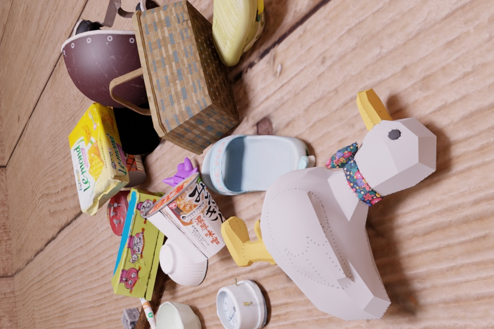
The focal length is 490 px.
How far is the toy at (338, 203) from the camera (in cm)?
58.0
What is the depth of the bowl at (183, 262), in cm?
97.6
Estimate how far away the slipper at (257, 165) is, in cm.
77.6
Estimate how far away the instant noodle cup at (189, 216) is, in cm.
85.2
